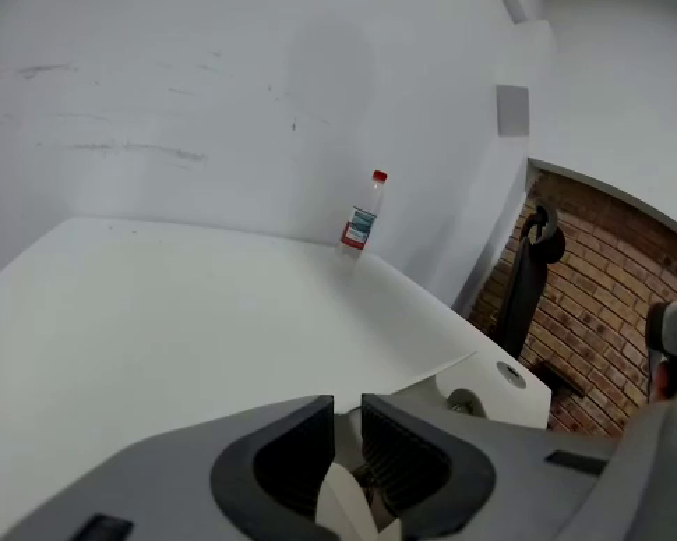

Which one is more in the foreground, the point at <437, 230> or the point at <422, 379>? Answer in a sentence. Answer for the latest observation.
The point at <422, 379> is nearer.
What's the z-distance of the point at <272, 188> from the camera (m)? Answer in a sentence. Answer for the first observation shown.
It's roughly 0.475 m from the lens.
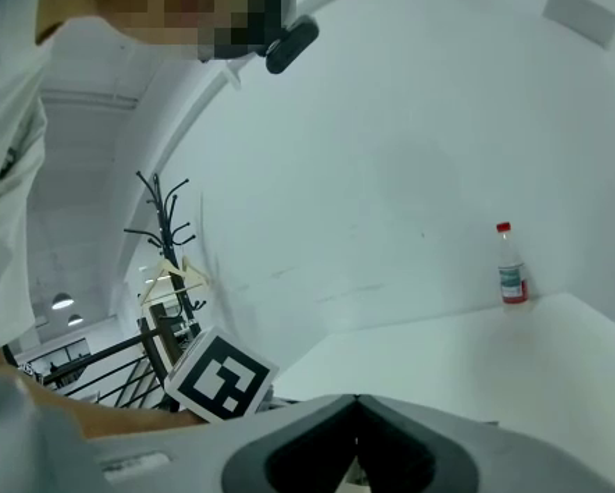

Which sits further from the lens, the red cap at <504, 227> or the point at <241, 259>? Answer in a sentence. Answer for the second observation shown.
The point at <241, 259> is deeper.
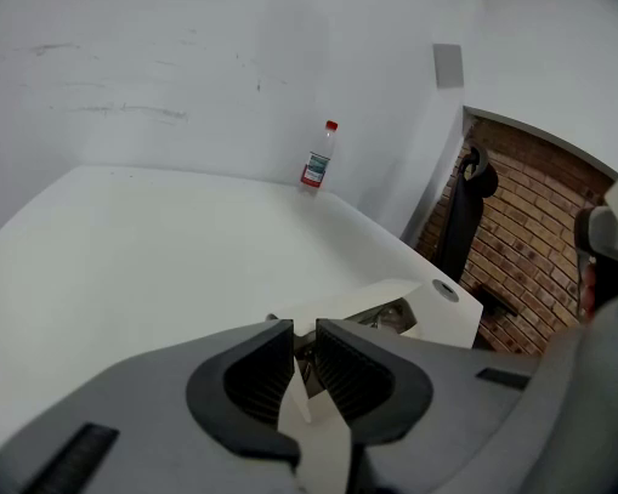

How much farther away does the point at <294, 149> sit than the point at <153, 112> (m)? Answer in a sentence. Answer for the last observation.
It's 0.259 m farther away.
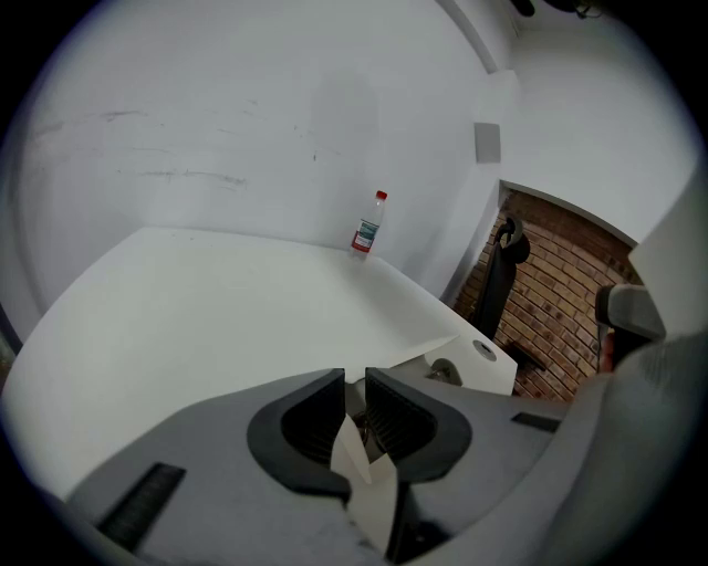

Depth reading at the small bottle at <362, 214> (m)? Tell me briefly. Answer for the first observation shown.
Estimated at 0.505 m.
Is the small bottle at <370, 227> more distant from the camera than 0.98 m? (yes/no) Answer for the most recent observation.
No.
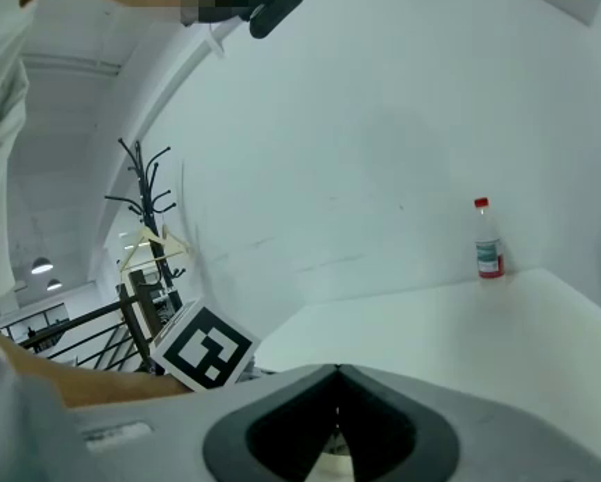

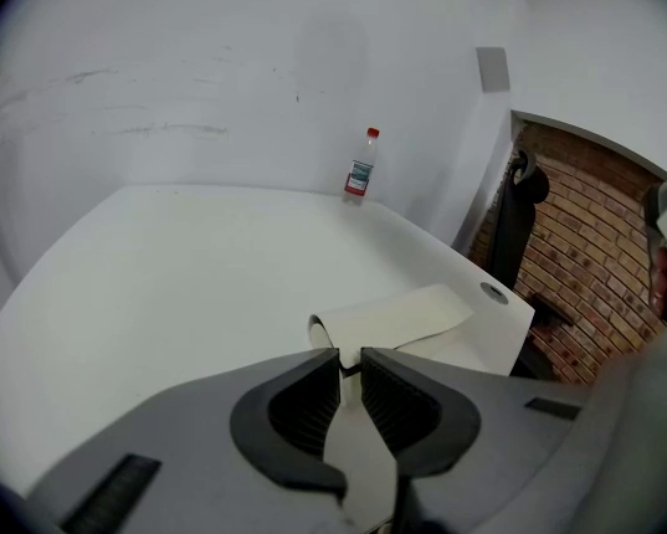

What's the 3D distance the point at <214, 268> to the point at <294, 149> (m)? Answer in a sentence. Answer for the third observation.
They're about 0.485 m apart.
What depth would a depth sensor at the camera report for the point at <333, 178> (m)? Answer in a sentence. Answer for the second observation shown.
I'd say 0.732 m.
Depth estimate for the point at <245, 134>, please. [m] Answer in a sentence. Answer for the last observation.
I'd say 0.401 m.
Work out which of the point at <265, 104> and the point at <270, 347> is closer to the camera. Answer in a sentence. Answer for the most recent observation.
The nearer one is the point at <270, 347>.
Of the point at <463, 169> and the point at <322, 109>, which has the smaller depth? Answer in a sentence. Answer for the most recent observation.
The nearer one is the point at <322, 109>.
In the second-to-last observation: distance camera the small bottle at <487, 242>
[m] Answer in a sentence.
I'd estimate 0.370 m.
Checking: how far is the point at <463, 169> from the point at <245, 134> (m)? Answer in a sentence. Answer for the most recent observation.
That's roughly 1.001 m.
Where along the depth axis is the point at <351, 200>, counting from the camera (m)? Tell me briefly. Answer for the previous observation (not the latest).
0.661 m.
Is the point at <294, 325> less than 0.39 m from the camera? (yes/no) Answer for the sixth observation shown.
Yes.
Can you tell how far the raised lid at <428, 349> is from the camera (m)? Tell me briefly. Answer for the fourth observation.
Roughly 0.258 m from the viewpoint.
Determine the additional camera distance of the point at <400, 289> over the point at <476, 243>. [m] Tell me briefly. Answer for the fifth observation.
Roughly 0.210 m.
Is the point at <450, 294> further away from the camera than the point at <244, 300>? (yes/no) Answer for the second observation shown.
No.
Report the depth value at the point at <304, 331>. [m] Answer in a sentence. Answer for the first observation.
The camera is 0.242 m from the point at <304, 331>.
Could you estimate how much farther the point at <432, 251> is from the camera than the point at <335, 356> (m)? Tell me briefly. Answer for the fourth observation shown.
0.757 m farther.
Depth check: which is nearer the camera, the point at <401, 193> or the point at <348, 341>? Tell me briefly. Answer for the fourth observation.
The point at <348, 341>, I think.
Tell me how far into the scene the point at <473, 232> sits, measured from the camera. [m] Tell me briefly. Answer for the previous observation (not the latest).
0.468 m or so.
